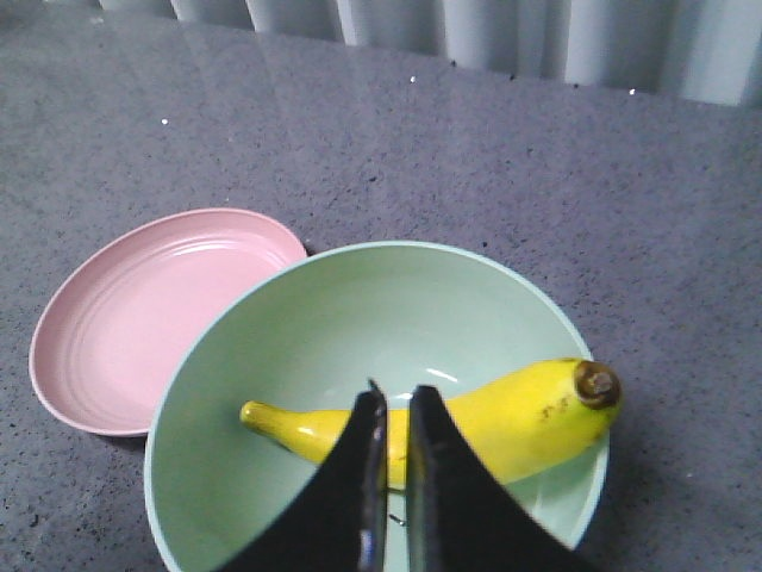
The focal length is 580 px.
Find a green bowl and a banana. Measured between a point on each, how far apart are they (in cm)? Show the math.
Green bowl: pixel (238, 358), depth ≈ 31.6 cm
Banana: pixel (476, 417), depth ≈ 25.3 cm
Gap across the image ≈ 12.0 cm
Depth gap = 31.6 - 25.3 = 6.3 cm
Total distance = √(gap across the image² + depth gap²) = √(12.0² + 6.3²) = 13.6 cm
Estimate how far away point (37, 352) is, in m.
0.40
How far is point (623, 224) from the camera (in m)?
0.44
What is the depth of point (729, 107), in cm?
51.1
